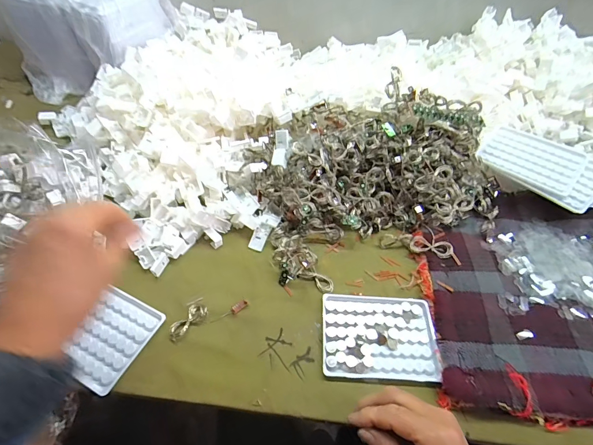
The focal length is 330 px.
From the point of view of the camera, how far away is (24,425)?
0.195 meters

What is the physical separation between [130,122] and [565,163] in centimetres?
63.0

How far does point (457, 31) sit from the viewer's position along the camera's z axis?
62.7cm

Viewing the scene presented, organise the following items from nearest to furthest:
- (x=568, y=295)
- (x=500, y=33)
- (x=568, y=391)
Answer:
1. (x=568, y=391)
2. (x=568, y=295)
3. (x=500, y=33)

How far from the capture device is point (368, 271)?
43.6cm

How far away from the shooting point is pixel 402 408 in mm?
277

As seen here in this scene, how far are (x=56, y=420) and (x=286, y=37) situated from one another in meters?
0.708

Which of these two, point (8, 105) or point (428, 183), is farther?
point (8, 105)

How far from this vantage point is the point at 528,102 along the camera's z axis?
587 millimetres

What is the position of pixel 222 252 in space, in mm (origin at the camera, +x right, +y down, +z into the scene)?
(-98, 40, 440)

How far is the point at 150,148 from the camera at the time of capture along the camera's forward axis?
1.481 ft

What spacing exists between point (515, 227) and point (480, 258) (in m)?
0.081

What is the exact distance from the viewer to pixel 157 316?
37.8 centimetres

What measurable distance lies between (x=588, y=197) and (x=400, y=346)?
340 mm

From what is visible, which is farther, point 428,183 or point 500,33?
point 500,33

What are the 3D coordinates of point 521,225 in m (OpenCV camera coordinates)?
(0.320, 0.005, 0.468)

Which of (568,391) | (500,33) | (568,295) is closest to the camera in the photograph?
(568,391)

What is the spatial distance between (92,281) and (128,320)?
0.510 ft

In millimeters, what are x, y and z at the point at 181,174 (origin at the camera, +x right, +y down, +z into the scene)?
(-155, -65, 445)

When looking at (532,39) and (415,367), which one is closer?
(415,367)

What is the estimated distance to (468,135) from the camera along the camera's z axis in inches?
18.63

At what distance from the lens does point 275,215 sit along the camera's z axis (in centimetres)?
46.7

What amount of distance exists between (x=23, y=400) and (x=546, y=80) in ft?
2.619
